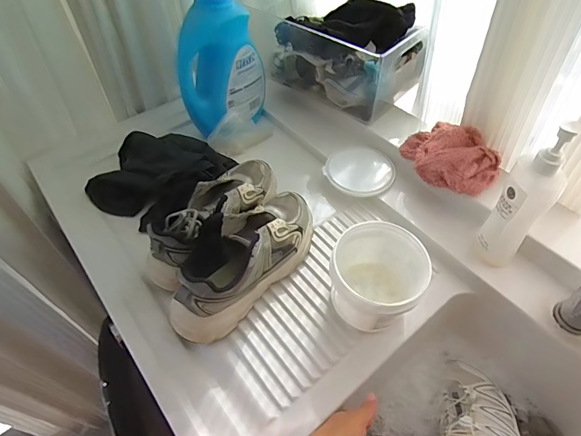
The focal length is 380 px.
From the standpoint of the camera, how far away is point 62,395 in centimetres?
109.6

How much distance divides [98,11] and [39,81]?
17.2 cm

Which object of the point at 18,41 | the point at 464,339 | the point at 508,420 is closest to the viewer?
the point at 508,420

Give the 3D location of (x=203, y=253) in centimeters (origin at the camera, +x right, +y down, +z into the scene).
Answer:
(-11.2, 4.7, 51.0)

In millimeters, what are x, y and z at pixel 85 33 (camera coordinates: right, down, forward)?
(-357, -324, 702)

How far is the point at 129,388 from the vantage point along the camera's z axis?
81.9 cm

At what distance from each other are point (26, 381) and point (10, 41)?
779 mm

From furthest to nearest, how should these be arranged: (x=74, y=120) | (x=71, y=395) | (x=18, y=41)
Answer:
(x=71, y=395) > (x=74, y=120) > (x=18, y=41)

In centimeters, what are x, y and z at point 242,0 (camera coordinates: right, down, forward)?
(-9.7, -45.2, 80.1)

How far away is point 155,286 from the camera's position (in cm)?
55.2

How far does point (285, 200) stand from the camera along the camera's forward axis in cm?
58.6

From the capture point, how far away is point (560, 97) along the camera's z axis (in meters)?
0.484

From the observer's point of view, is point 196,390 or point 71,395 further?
point 71,395

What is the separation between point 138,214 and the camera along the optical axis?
661 mm

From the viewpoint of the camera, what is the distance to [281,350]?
49.4 cm

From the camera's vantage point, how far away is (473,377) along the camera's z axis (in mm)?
556

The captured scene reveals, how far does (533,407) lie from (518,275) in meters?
0.199

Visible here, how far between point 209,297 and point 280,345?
0.118 m

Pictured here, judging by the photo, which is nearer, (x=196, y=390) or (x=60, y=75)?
(x=196, y=390)

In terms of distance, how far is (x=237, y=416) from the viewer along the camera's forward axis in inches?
17.71

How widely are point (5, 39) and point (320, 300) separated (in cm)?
63.7

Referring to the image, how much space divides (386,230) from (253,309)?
21.3 cm
